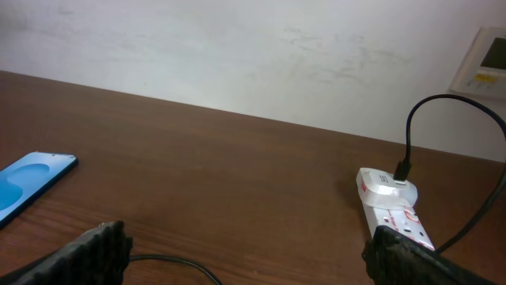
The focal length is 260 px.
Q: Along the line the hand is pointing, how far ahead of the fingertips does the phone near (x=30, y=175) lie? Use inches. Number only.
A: 8.6
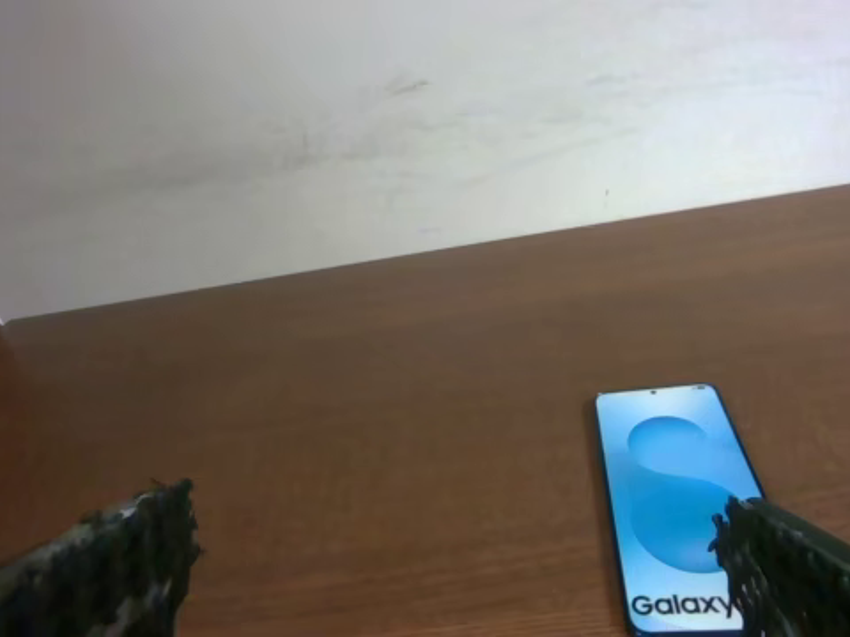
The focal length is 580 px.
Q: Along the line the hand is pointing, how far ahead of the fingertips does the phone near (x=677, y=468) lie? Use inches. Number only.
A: 6.8
